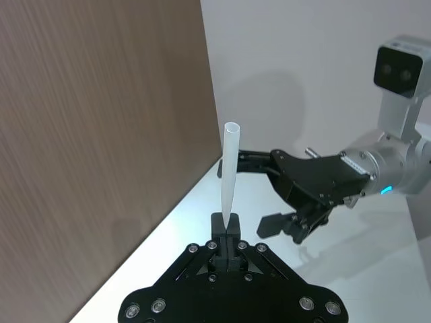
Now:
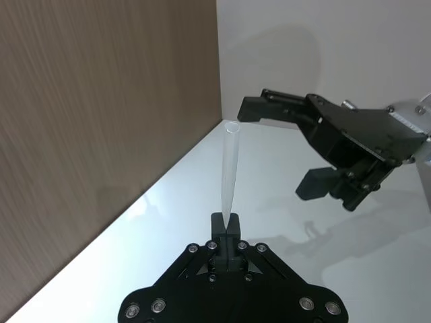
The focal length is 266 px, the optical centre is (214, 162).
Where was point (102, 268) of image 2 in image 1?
[119, 300]
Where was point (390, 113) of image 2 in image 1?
[342, 157]
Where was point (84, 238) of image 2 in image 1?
[103, 274]
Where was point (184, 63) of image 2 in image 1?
[184, 110]
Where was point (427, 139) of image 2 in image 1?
[370, 178]
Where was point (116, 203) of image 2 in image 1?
[130, 240]
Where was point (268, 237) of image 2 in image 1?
hidden
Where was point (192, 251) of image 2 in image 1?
on the gripper
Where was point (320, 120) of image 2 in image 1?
[281, 170]
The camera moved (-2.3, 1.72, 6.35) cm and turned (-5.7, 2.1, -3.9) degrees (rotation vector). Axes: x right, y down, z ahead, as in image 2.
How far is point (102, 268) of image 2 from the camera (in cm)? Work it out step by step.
Same point in image 1: (119, 300)
Lens distortion: small
Without the rotation = (119, 300) rotated by (5.7, -2.1, 3.9) degrees = (104, 263)
Disparity in y = 263 − 268 = -5 px, too small to triangulate
Depth ≈ 39.2 cm
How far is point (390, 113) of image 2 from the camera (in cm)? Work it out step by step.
Same point in image 1: (342, 157)
Lens distortion: small
Without the rotation = (342, 157) rotated by (5.7, -2.1, 3.9) degrees = (332, 139)
Disparity in x = 332 − 390 = -58 px
Pixels from centre = 332 − 214 = 118 px
Depth = (focal length × move right − pixels from centre × move ahead) / disparity = (266 × (-2.3) − 118 × 6.35) / (-58) = (-611.8 − 749.3) / (-58) = -1361.1 / (-58) = 23.5 cm
